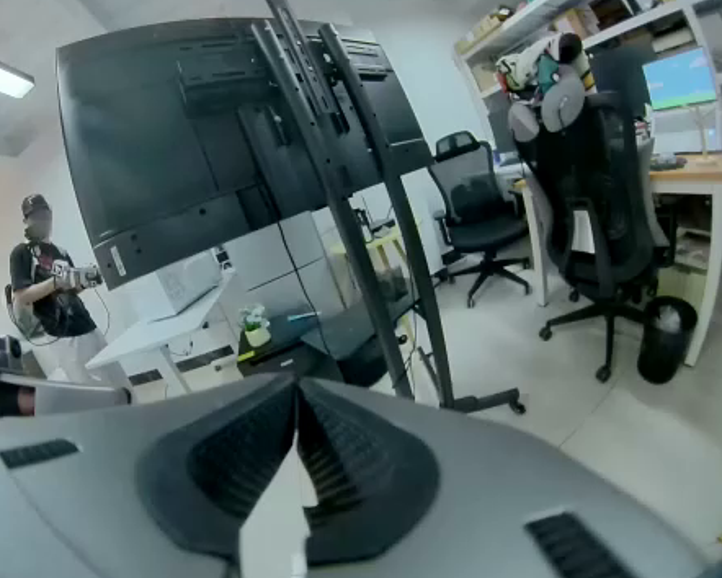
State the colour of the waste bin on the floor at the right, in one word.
Black
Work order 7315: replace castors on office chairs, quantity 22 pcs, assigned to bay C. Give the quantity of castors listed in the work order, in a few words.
22 pcs
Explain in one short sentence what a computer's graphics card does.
A graphics card processes and renders images so they can be shown on a display.
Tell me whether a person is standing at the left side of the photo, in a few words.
Yes, there is.
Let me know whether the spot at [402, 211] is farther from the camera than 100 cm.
no
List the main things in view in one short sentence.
There is a large screen on a stand, office chairs, desks, a lit monitor, a potted plant, a waste bin, shelves and a person.
